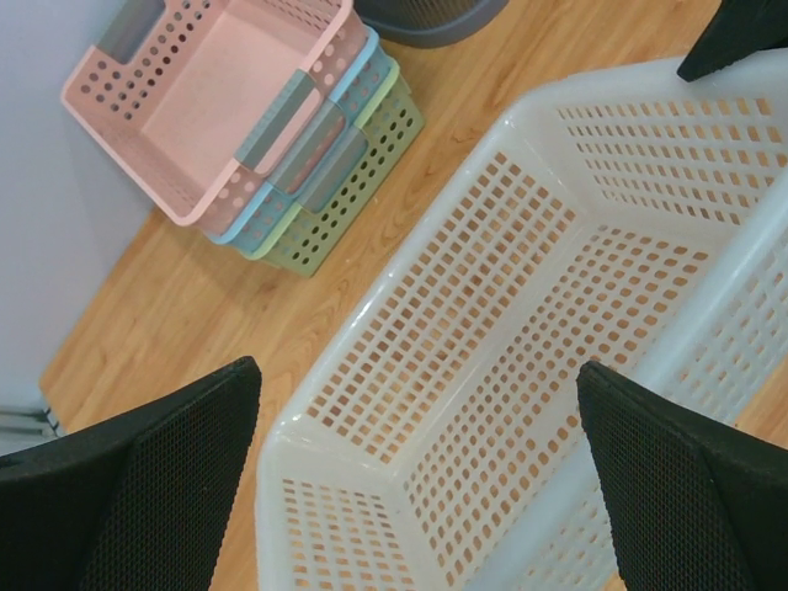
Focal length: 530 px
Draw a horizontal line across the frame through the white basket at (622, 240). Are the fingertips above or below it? In the frame, the fingertips are below the white basket at (622, 240).
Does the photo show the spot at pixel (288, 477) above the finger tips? No.
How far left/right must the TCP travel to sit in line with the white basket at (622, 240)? Roughly 14.4 centimeters to the right.
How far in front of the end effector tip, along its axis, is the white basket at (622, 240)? 20.1 centimeters forward.
